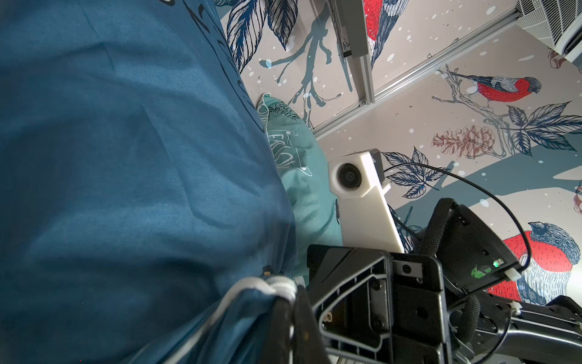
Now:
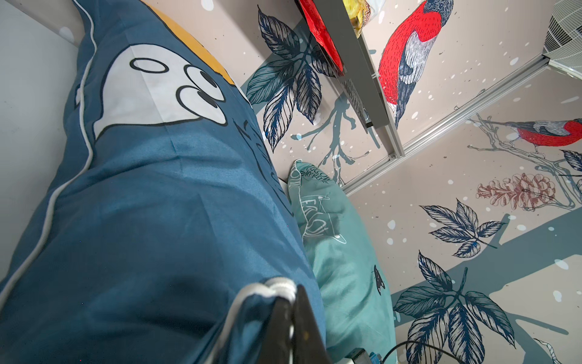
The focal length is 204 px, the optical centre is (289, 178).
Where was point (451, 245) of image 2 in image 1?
[402, 187]
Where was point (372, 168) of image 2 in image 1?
[342, 113]
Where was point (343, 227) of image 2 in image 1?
[310, 161]
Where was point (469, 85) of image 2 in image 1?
[446, 31]
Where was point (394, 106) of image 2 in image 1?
[372, 42]
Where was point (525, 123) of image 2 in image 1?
[484, 78]
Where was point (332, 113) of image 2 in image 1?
[308, 39]
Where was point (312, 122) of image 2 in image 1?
[284, 46]
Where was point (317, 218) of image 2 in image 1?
[284, 152]
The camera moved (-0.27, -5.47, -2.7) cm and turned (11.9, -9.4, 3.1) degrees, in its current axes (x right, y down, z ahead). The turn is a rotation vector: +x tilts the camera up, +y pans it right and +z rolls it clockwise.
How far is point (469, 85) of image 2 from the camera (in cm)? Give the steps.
Same point in image 1: (446, 31)
Lens distortion: small, but non-square pixels can throw off triangulation
Depth by eye: about 73.3 cm
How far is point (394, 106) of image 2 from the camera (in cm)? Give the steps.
Same point in image 1: (372, 42)
Lens distortion: small, but non-square pixels can throw off triangulation
Depth by eye: about 71.0 cm
